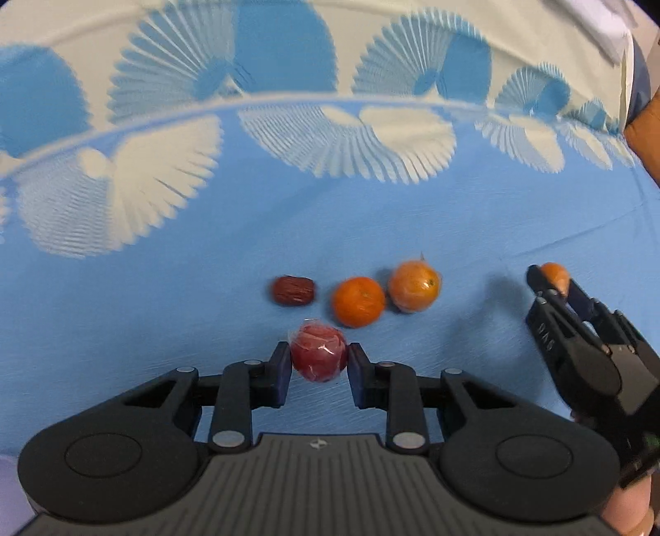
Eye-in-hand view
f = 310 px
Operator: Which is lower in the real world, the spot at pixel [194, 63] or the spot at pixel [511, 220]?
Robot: the spot at pixel [511, 220]
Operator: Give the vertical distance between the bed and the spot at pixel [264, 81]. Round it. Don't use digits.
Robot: four centimetres
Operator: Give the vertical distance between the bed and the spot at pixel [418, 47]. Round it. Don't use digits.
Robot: eight centimetres
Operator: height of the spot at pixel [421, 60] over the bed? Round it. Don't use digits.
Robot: six centimetres
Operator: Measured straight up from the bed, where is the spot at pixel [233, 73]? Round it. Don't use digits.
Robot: six centimetres
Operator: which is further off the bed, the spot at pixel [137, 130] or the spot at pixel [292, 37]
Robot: the spot at pixel [292, 37]
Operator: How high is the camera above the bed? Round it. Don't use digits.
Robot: twenty-one centimetres
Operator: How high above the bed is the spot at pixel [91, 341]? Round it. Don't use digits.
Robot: zero centimetres
